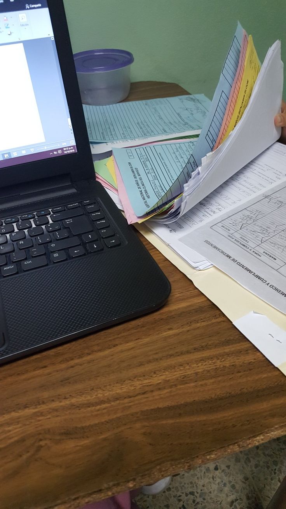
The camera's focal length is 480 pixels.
Tell me the distance from the viewpoint to the yellow form seen at (x=245, y=85). Report lengths in m. Answer: 0.649 m
If you stretched a string from the yellow form seen at (x=245, y=85) straight to the shift key seen at (x=64, y=244), how long would it be, in m? Answer: 0.327 m
Tell me the distance from the camera to the pink form seen at (x=234, y=91). Report lengths in m. Answer: 0.639 m
How far is the shift key seen at (x=64, y=244) from where the picture was taken, in m? Answer: 0.568 m
Does the camera see the blue form seen at (x=145, y=118) from a shorter distance than pixel (x=229, y=359)? Answer yes or no. Answer: No
Which is nearer to us in this shot, the plastic container or pixel (x=14, y=188)? Answer: Pixel (x=14, y=188)
